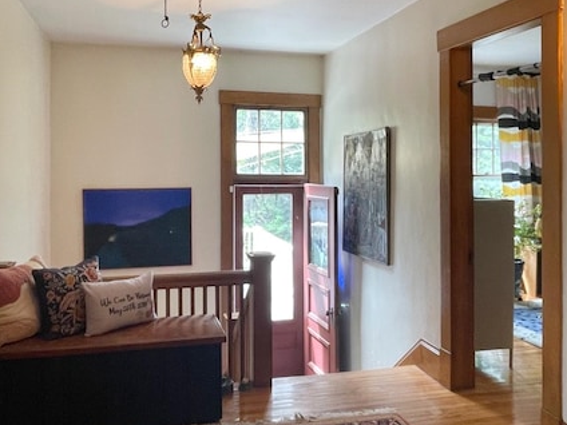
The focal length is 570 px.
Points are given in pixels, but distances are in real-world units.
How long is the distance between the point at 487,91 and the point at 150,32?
12.3ft

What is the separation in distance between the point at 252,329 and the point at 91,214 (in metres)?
2.56

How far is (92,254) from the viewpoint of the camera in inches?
214

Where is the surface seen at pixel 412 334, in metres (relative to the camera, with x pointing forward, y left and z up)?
(4.20, -0.94, -0.89)

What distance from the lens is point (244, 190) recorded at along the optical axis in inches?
229

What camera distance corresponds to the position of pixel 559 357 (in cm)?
271

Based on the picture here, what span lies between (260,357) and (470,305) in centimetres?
137

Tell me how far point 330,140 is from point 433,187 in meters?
2.17

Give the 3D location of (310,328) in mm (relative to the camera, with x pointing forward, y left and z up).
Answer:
(5901, -280, -1184)

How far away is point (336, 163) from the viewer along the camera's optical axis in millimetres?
5640

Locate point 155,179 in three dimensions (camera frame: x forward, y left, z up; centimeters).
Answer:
(559, 127, 33)

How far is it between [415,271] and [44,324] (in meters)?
2.46

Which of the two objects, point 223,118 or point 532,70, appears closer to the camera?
point 532,70

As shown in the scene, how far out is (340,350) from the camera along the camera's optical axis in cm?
559

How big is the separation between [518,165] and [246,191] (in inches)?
118

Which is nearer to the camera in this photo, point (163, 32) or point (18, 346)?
point (18, 346)

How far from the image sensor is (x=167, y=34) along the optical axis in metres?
4.92

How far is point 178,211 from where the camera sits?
5.63 meters

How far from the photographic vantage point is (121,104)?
5.47 m

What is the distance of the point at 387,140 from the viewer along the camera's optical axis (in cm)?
440

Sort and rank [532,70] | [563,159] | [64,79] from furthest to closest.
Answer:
1. [64,79]
2. [532,70]
3. [563,159]

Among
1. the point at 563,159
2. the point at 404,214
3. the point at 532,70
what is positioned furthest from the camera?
the point at 404,214

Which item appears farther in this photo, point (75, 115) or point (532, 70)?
point (75, 115)
